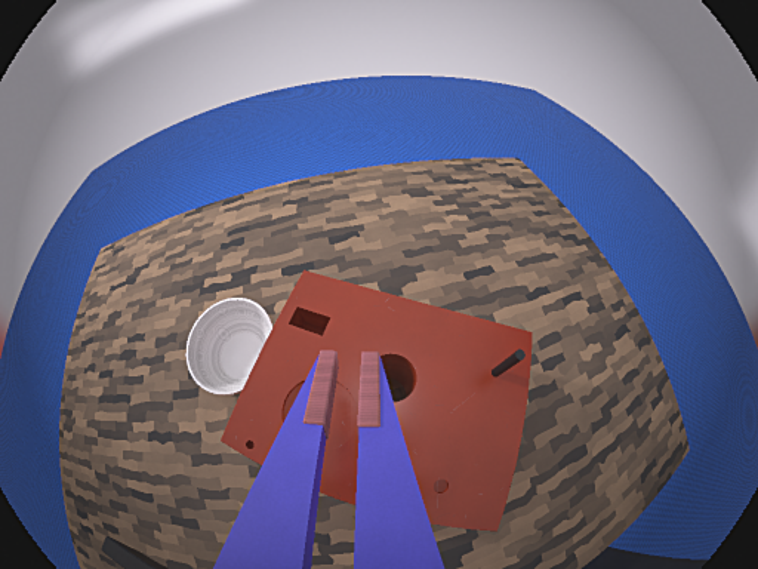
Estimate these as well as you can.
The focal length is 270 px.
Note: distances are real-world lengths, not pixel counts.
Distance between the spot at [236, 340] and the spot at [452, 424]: 0.21m
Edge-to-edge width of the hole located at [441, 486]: 0.01m
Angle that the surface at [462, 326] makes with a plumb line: 90°
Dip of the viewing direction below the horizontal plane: 57°
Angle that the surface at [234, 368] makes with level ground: 2°
